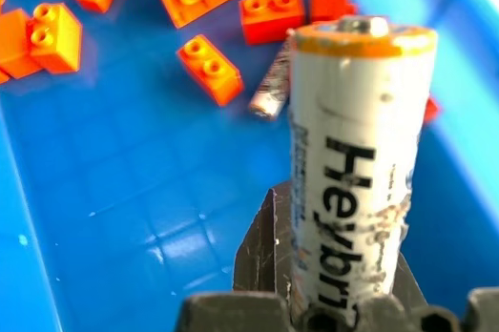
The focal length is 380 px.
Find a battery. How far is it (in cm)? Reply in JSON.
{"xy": [361, 73], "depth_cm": 5.2}
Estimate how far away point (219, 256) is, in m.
0.17
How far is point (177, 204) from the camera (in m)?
0.18
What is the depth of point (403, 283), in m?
0.08
